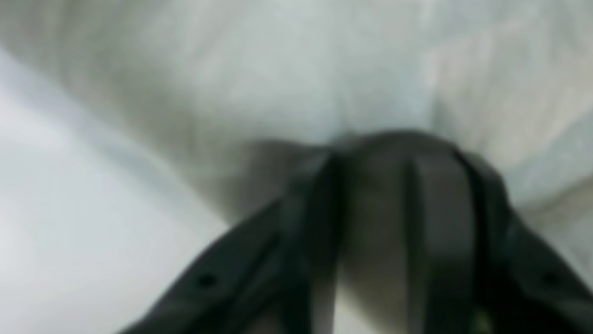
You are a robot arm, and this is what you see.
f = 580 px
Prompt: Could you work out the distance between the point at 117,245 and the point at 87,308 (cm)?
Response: 1.7 centimetres

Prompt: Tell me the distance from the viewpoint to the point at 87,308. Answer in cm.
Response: 12.8 centimetres

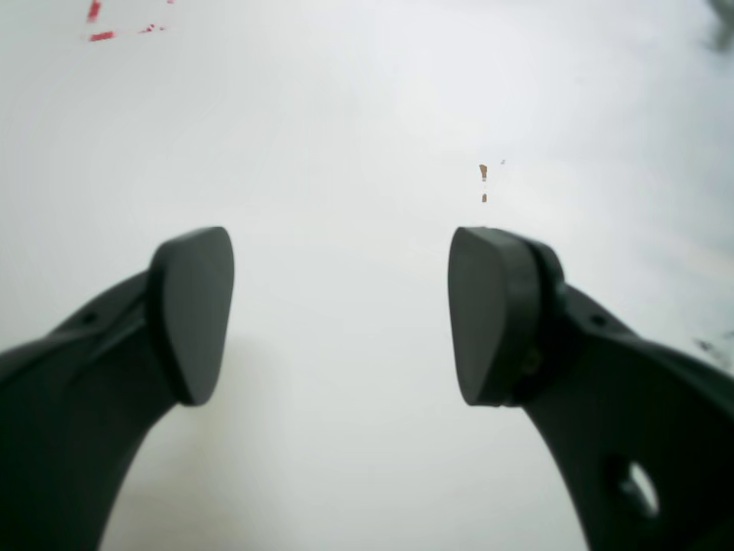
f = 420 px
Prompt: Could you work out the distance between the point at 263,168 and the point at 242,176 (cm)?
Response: 1.4 centimetres

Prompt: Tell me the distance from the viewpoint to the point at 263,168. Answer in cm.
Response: 25.4 centimetres

